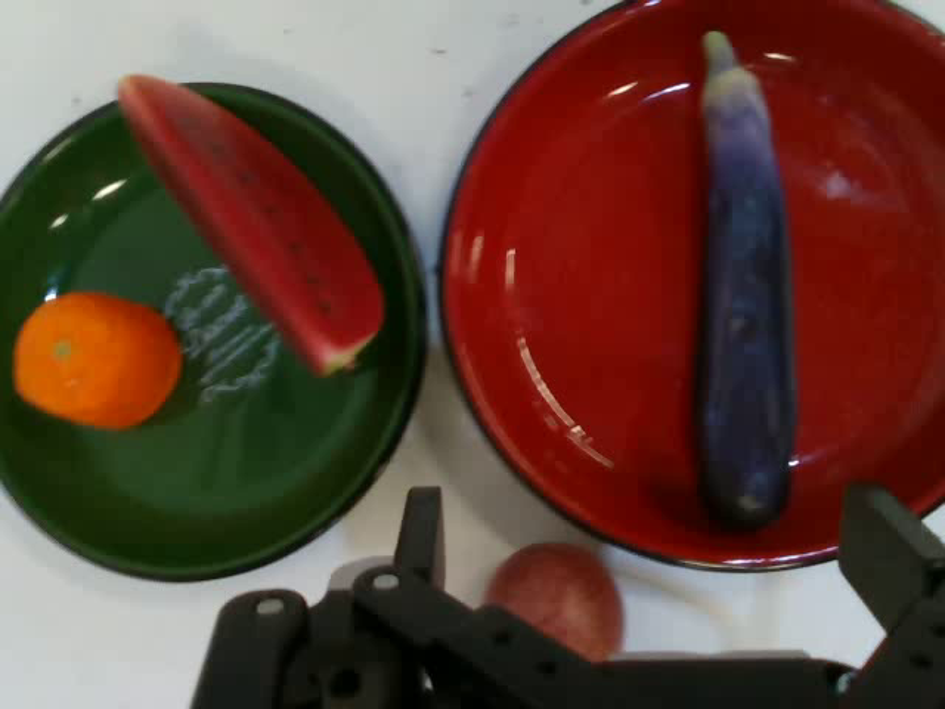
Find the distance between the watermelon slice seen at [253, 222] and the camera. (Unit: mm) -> Around 345 mm
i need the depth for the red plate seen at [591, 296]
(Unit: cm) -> Around 40.5 cm
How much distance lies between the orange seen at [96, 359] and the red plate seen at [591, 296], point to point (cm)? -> Around 21.5 cm
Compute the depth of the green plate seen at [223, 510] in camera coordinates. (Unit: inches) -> Around 16.4 in
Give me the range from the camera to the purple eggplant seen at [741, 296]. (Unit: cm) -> Around 36.9 cm
